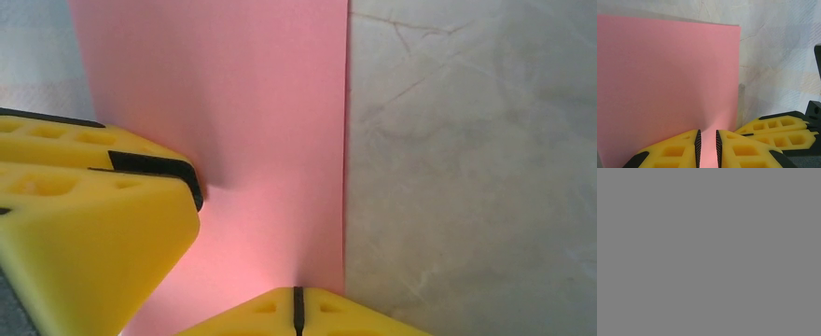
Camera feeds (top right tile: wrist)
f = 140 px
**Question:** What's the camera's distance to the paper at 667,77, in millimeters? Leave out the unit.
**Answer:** 70

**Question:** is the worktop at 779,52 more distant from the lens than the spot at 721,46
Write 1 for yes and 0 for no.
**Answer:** 1

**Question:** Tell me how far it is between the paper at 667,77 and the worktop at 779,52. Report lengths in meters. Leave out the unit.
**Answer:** 0.141

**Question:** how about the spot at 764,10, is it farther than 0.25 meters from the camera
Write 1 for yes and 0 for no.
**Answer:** 0

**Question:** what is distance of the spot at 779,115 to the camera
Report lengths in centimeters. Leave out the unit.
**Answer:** 12.8

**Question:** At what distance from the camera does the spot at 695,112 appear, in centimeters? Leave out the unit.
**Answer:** 8.9

